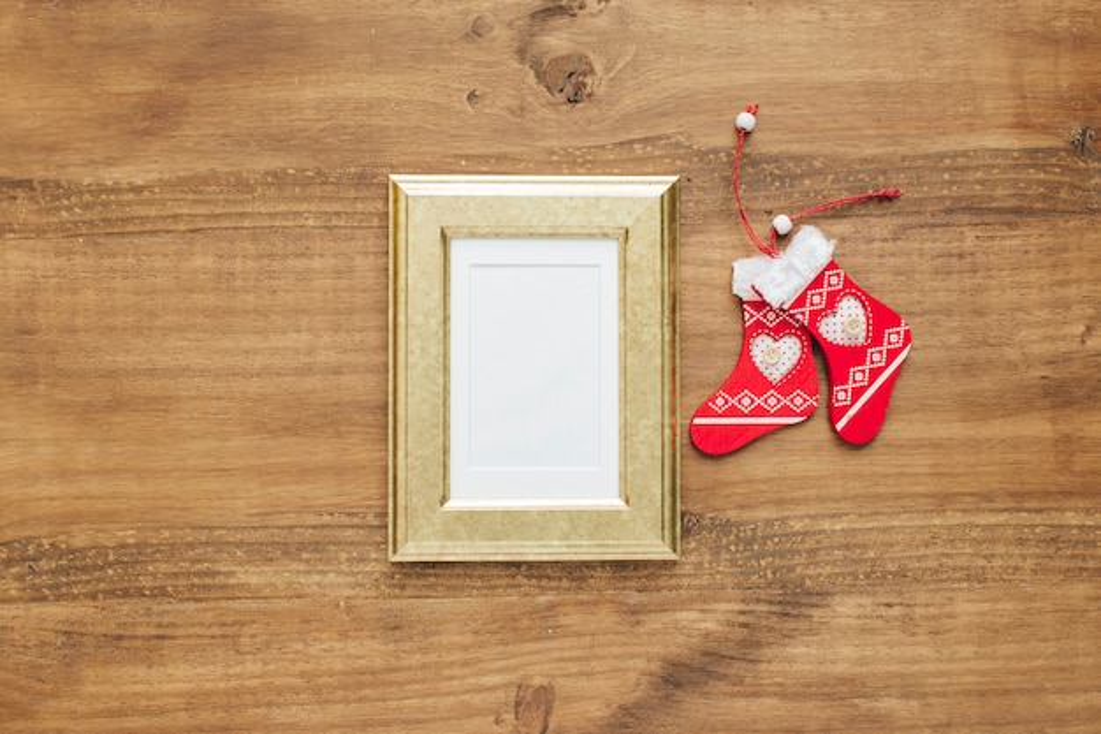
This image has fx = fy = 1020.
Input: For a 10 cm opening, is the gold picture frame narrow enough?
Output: nope
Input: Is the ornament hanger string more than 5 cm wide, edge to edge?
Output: yep
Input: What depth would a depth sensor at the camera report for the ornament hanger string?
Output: 55.6 cm
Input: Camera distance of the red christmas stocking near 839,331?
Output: 56.2 cm
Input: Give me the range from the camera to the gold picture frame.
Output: 56.2 cm
